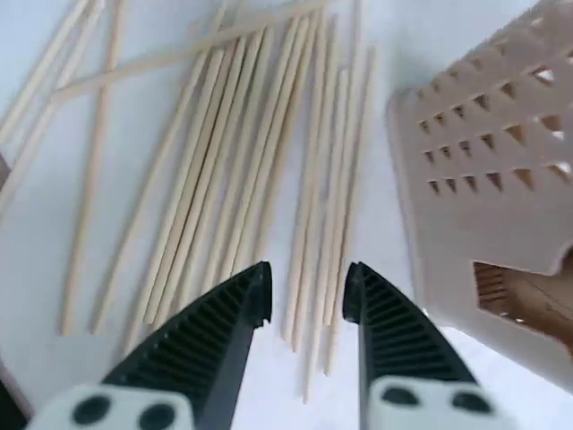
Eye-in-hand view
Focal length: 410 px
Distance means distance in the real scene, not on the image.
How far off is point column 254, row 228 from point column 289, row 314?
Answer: Point column 289, row 314 and point column 254, row 228 sit about 5.2 centimeters from each other.
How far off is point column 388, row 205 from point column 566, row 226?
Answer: Point column 566, row 226 and point column 388, row 205 sit about 11.1 centimeters from each other.
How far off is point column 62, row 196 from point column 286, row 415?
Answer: Point column 286, row 415 and point column 62, row 196 sit about 16.9 centimeters from each other.
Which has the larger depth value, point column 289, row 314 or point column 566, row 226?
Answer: As for point column 289, row 314 and point column 566, row 226, the farther away is point column 289, row 314.
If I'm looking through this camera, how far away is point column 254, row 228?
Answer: Point column 254, row 228 sits 22.5 centimeters from the camera.
